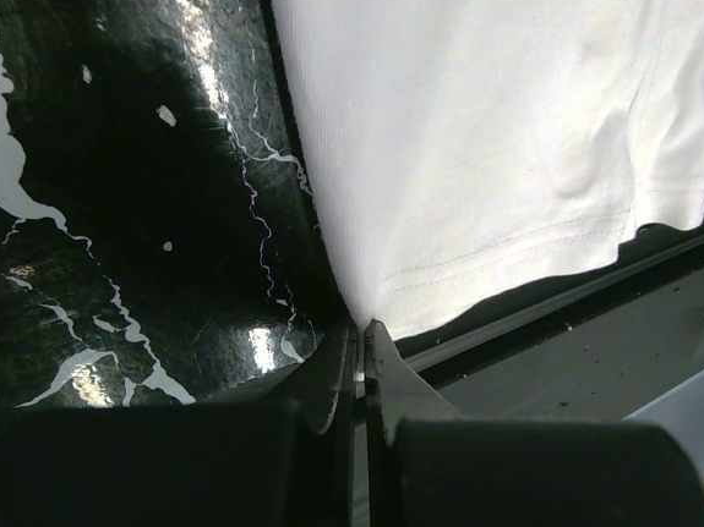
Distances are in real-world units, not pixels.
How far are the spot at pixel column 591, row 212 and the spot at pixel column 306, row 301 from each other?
0.11 metres
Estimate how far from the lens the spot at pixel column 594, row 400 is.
0.28 metres
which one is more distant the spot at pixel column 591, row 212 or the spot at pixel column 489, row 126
the spot at pixel column 591, row 212
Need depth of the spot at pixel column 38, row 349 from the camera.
0.11 metres
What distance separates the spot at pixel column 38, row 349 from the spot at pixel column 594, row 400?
0.28 metres
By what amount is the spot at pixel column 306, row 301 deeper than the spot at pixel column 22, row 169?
0.05 metres
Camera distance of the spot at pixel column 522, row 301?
0.20 metres
